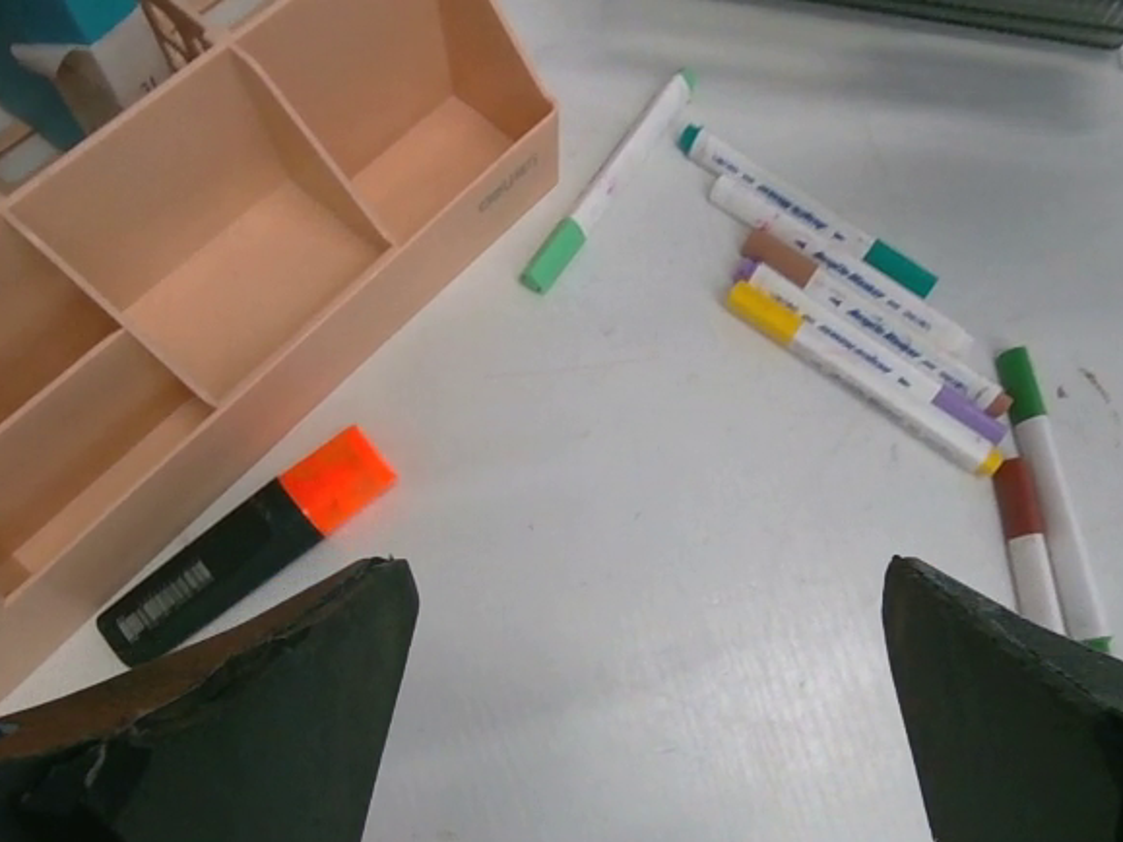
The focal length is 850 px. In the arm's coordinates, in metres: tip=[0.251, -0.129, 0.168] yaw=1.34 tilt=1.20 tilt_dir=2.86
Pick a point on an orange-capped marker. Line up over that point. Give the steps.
Orange-capped marker: pixel (330, 485)
Where the gripper would land: (597, 662)
Offset right in the image: about -0.093 m
Offset up in the image: about 0.056 m
Image right, in the arm's axes = (cos(yaw), sin(yaw)) = (cos(1.34), sin(1.34)) = (0.229, 0.973)
Image up, in the arm's axes = (-sin(yaw), cos(yaw)) = (-0.973, 0.229)
Move = offset right * image right + offset up * image up = -0.093 * (0.229, 0.973) + 0.056 * (-0.973, 0.229) = (-0.076, -0.078) m
Goal = tip + move = (0.251, -0.129) + (-0.076, -0.078) = (0.175, -0.207) m
Length of the move = sqrt((-0.076)^2 + (-0.078)^2) = 0.109 m
Lined up before moving (within 0.02 m)? 0.109 >= 0.02, so no
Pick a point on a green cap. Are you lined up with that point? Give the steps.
Green cap: pixel (565, 243)
Where the gripper would land: (597, 662)
Offset right in the image: about -0.017 m
Offset up in the image: about 0.159 m
Image right, in the arm's axes = (cos(yaw), sin(yaw)) = (cos(1.34), sin(1.34)) = (0.229, 0.973)
Image up, in the arm's axes = (-sin(yaw), cos(yaw)) = (-0.973, 0.229)
Move = offset right * image right + offset up * image up = -0.017 * (0.229, 0.973) + 0.159 * (-0.973, 0.229) = (-0.159, 0.020) m
Goal = tip + move = (0.251, -0.129) + (-0.159, 0.020) = (0.092, -0.109) m
Length of the move = sqrt((-0.159)^2 + 0.020^2) = 0.160 m
Lined up (within 0.02 m)? 0.160 >= 0.02, so no
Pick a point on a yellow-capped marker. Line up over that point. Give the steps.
Yellow-capped marker: pixel (821, 344)
Where the gripper would land: (597, 662)
Offset right in the image: about 0.083 m
Offset up in the image: about 0.120 m
Image right, in the arm's axes = (cos(yaw), sin(yaw)) = (cos(1.34), sin(1.34)) = (0.229, 0.973)
Image up, in the arm's axes = (-sin(yaw), cos(yaw)) = (-0.973, 0.229)
Move = offset right * image right + offset up * image up = 0.083 * (0.229, 0.973) + 0.120 * (-0.973, 0.229) = (-0.098, 0.108) m
Goal = tip + move = (0.251, -0.129) + (-0.098, 0.108) = (0.153, -0.021) m
Length of the move = sqrt((-0.098)^2 + 0.108^2) = 0.146 m
Lined up before moving (within 0.02 m)? 0.146 >= 0.02, so no
